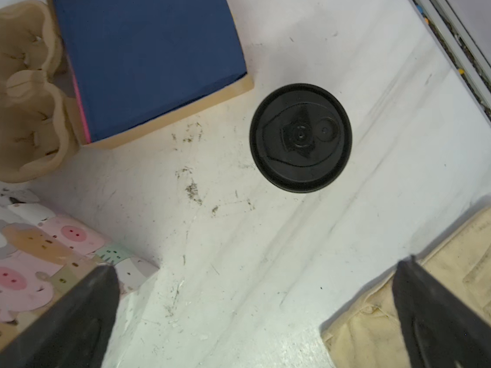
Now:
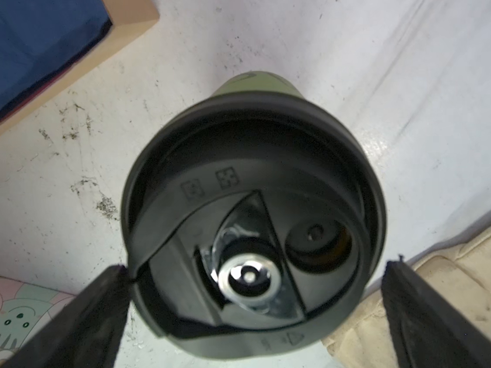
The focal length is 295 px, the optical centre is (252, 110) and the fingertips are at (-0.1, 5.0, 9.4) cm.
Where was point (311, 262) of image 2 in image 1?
[323, 139]
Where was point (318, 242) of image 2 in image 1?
[326, 134]
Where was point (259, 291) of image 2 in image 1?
[305, 141]
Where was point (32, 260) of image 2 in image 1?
[127, 223]
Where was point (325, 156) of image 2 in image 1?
[334, 107]
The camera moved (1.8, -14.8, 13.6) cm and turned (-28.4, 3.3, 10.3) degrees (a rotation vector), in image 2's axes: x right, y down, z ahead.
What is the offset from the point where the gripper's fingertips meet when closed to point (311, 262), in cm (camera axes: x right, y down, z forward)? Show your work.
Same point in image 1: (323, 139)
Lens distortion: small
Corrected for the turn = (323, 139) rotated by (28.4, -3.3, -10.3) degrees = (301, -26)
Parallax in y = -26 − 262 = -288 px
Pixels from centre = -26 − 110 = -136 px
Depth = (focal length × move down − pixels from centre × move ahead) / parallax = (295 × (-14.8) − (-136) × 13.6) / (-288) = (-4366 − (-1849.6)) / (-288) = -2516.4 / (-288) = 8.7 cm
Right of the camera ≈ 1.7 cm
Down from the camera ≈ 4.2 cm
From the fingertips = (right, down, depth) − fingertips = (1.7, 4.2, 8.7) − (-0.1, 5.0, 9.4) = (1.8, -0.8, -0.7) cm
Between the fingers? maybe
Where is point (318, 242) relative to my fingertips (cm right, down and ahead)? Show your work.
Same point in image 1: (326, 134)
Lens distortion: small
Corrected for the turn = (326, 134) rotated by (28.4, -3.3, -10.3) degrees = (304, -32)
Parallax in y = -32 − 242 = -274 px
Pixels from centre = -32 − 110 = -142 px
Depth = (focal length × move down − pixels from centre × move ahead) / parallax = (295 × (-14.8) − (-142) × 13.6) / (-274) = (-4366 − (-1931.2)) / (-274) = -2434.8 / (-274) = 8.9 cm
Right of the camera ≈ 2.0 cm
Down from the camera ≈ 3.8 cm
From the fingertips = (right, down, depth) − fingertips = (2.0, 3.8, 8.9) − (-0.1, 5.0, 9.4) = (2.1, -1.2, -0.5) cm
Between the fingers? maybe
